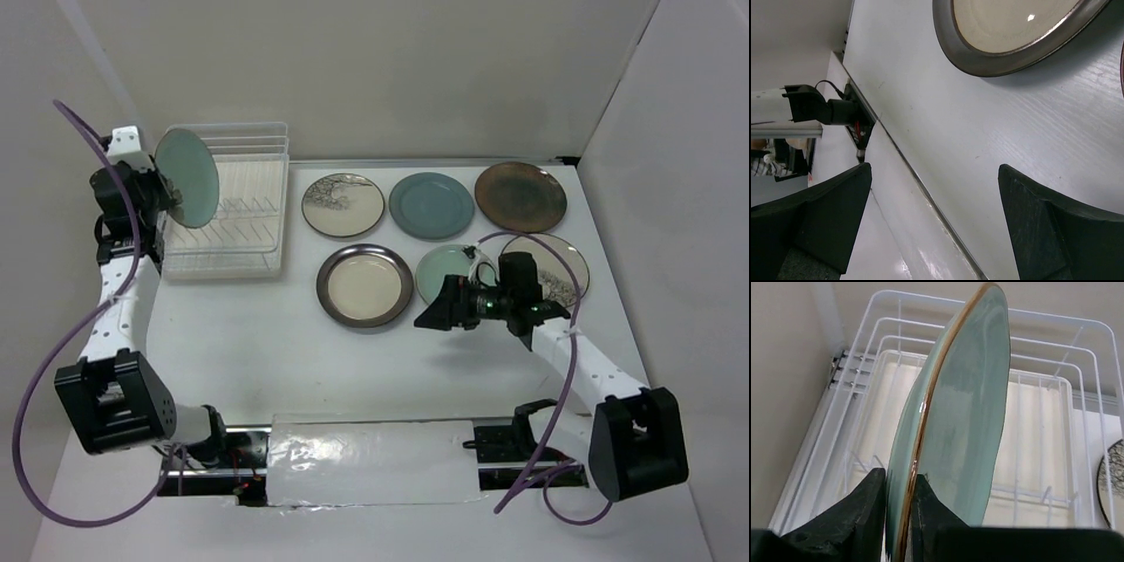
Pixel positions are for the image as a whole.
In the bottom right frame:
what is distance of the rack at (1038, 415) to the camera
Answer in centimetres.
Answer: ~51.4 cm
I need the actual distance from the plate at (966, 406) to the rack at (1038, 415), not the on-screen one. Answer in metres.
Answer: ~0.328 m
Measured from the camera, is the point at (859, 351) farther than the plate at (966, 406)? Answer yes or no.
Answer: yes
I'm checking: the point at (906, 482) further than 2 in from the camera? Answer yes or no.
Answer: yes
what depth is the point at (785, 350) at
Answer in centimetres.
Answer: ~42.3 cm
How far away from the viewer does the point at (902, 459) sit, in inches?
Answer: ~4.9 in
